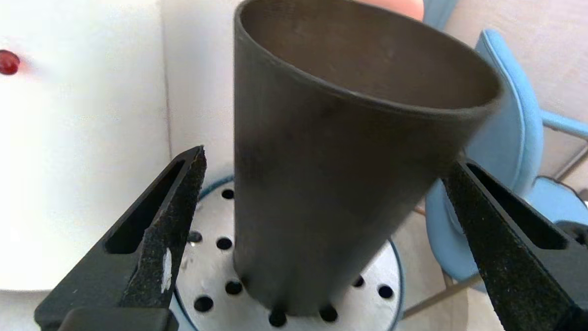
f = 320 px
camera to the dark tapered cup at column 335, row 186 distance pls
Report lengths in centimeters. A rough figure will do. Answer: Somewhere near 8 centimeters.
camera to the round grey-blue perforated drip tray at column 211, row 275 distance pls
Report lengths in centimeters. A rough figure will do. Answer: Somewhere near 15 centimeters.
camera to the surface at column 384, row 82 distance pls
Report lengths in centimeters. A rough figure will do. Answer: Somewhere near 12 centimeters.
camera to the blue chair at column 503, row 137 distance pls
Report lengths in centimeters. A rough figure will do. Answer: Somewhere near 55 centimeters.
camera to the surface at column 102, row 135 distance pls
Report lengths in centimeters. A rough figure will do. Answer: Somewhere near 12 centimeters.
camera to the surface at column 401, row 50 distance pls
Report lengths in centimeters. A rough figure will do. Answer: Somewhere near 12 centimeters.
